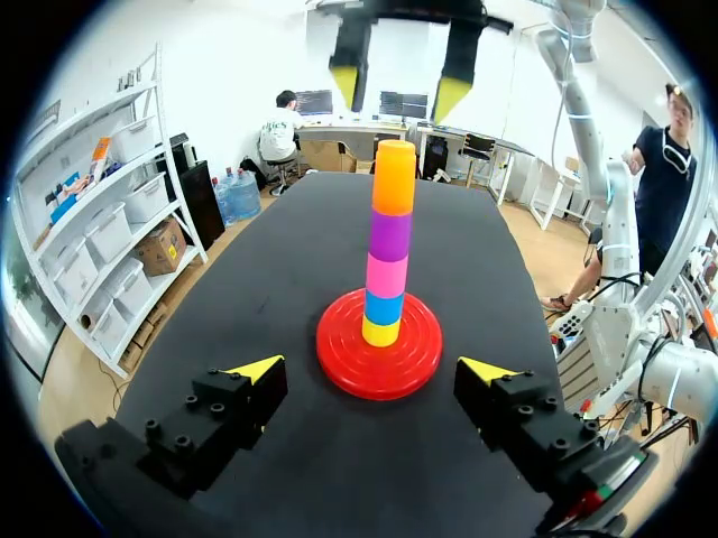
Operator: From the camera, how far is point (499,122)?
Robot: 2.26 metres
Operator: Based on this photo, what's the distance between point (290,94) and point (499,122)?
Robot: 2.56 metres
Operator: Point (193,362) is how far from the camera?
Robot: 0.26 metres
Operator: Compared with point (463,194), is point (232,112) closer to the camera?
Robot: Nope
Operator: Looking at this photo, would you say point (269,195) is nearer to the camera than point (337,164)?
Robot: Nope
